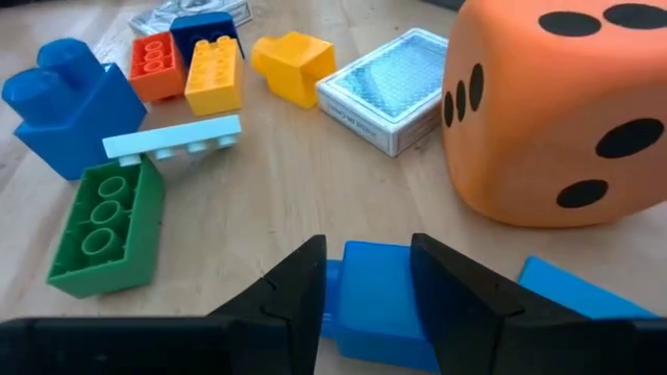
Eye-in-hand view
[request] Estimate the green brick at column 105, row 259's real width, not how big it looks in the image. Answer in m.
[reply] 0.040
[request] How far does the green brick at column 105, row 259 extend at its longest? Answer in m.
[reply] 0.063
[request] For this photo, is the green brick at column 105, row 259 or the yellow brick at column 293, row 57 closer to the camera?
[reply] green brick
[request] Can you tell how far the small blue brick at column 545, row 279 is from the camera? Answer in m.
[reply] 0.107
